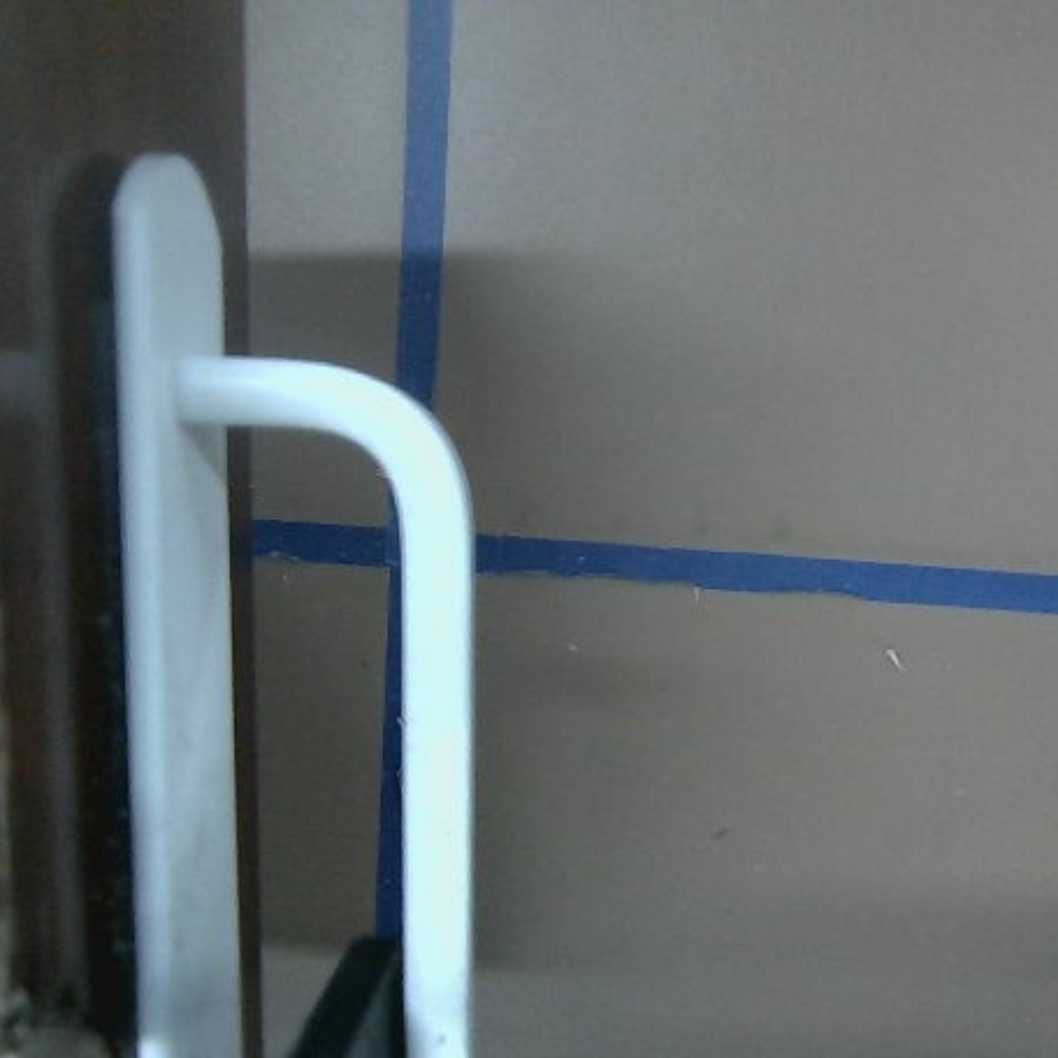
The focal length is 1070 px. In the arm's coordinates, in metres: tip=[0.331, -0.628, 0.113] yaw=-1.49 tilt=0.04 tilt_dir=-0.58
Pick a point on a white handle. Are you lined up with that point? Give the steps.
White handle: pixel (435, 694)
Spot straight below the gripper: (697, 762)
Error right in the image ≈ -0.039 m
Error up in the image ≈ 0.045 m
Image right, in the arm's axes = (cos(yaw), sin(yaw)) = (cos(-1.49), sin(-1.49)) = (0.081, -0.997)
Image up, in the arm's axes = (-sin(yaw), cos(yaw)) = (0.997, 0.081)
Move = error right × image right + error up × image up = -0.039 × (0.081, -0.997) + 0.045 × (0.997, 0.081) = (0.042, 0.043) m
New position = tip + move = (0.331, -0.628) + (0.042, 0.043) = (0.373, -0.585) m
Length of the move = √(0.042² + 0.043²) = 0.060 m
Lined up (within 0.02 m)? 0.060 ≥ 0.02, so no
